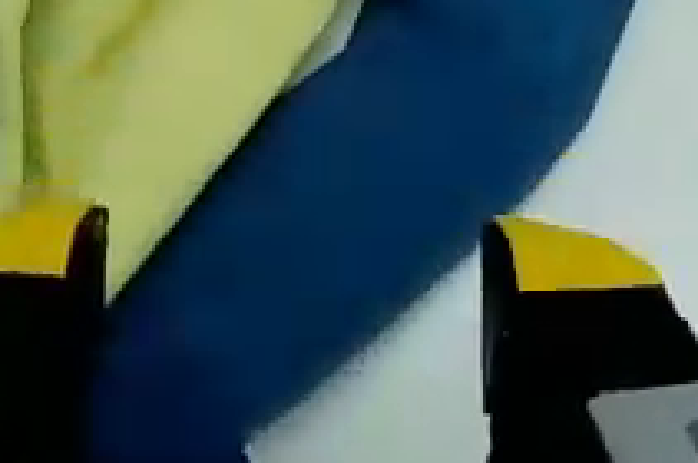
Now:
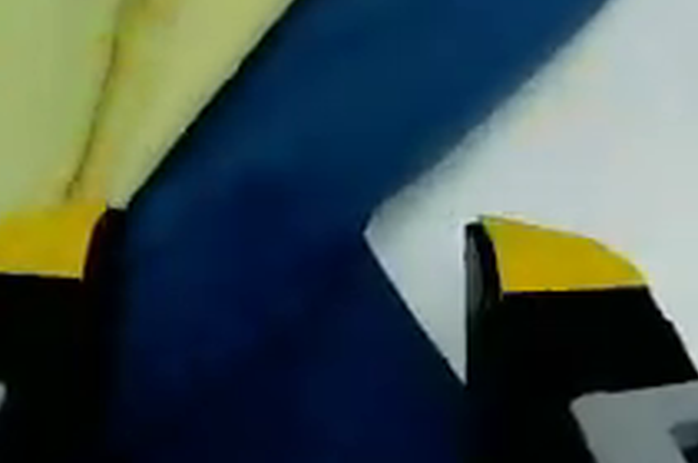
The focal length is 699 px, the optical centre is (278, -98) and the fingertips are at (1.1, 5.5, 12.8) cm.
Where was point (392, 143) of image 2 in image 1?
[296, 349]
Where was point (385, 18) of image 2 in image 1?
[294, 215]
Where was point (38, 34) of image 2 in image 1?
out of view
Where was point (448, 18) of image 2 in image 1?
[363, 210]
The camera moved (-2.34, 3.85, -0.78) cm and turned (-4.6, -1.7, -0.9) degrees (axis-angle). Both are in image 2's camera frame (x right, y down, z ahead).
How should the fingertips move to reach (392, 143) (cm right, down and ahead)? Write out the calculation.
Match in image 1: (296, 349)
Lens distortion: too large to triangulate
Depth ≈ 14.3 cm
Right of the camera ≈ 2.4 cm
Down from the camera ≈ 5.2 cm
Offset = (right, down, depth) − fingertips = (2.4, 5.2, 14.3) − (1.1, 5.5, 12.8) = (1.3, -0.3, 1.5) cm
Is that point where the fingertips would close? no
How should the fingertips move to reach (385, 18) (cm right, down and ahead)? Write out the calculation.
Match in image 1: (294, 215)
Lens distortion: too large to triangulate
Depth ≈ 16.4 cm
Right of the camera = (x − centre x) × depth ÷ focal length = (385 − 278) × 16.4 ÷ 699 = 2.5 cm
Down from the camera = (y − centre y) × depth ÷ focal length = (18 − (-98)) × 16.4 ÷ 699 = 2.7 cm
Offset = (right, down, depth) − fingertips = (2.5, 2.7, 16.4) − (1.1, 5.5, 12.8) = (1.4, -2.8, 3.6) cm
Is that point where the fingertips would close? no
